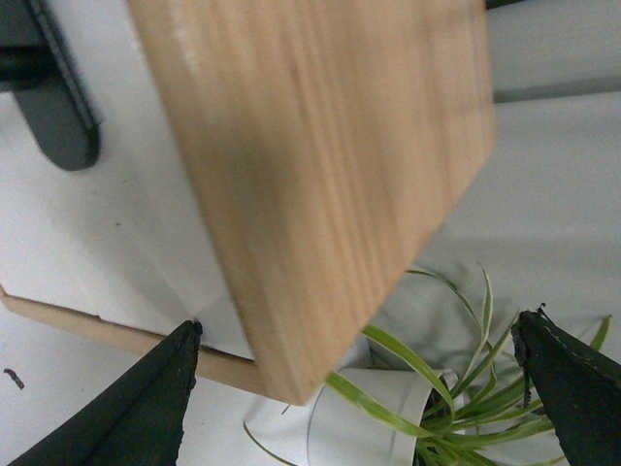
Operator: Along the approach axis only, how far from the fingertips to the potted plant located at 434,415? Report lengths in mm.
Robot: That'd be 179 mm.
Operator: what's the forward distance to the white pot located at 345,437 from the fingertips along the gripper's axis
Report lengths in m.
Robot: Close to 0.162 m.
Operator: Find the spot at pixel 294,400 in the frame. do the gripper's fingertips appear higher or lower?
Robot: The gripper's fingertips are higher in the frame.
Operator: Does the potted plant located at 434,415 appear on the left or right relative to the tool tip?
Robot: Easy: right.
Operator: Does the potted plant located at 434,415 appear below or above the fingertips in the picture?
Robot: The potted plant located at 434,415 appears below the fingertips in the picture.
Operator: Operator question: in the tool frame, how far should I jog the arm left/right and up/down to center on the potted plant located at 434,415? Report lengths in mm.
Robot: Move the gripper 120 mm right and 292 mm down.
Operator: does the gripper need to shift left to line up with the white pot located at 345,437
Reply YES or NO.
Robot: NO
